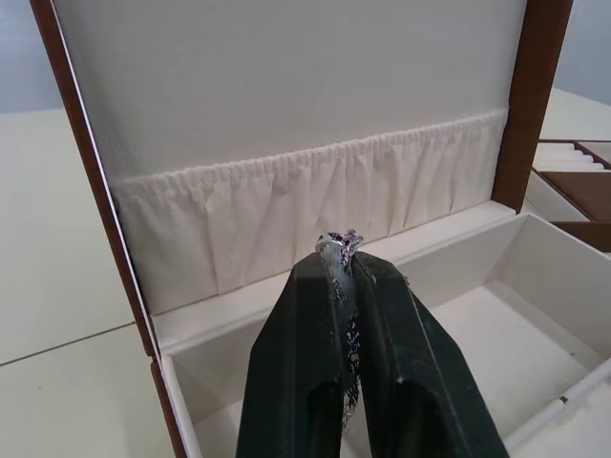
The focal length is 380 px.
the spot at pixel (139, 149)/the spot at pixel (250, 251) farther from lens - The spot at pixel (250, 251)
the spot at pixel (218, 441)/the spot at pixel (232, 38) farther from lens - The spot at pixel (218, 441)
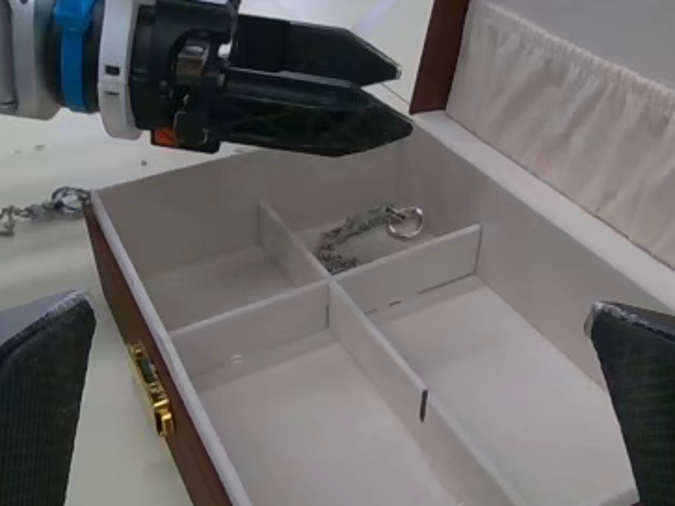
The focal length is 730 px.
the spot at pixel (93, 261)/the spot at pixel (672, 205) farther from lens - The spot at pixel (93, 261)
the spot at pixel (610, 259)/the spot at pixel (201, 469) farther from lens - The spot at pixel (610, 259)
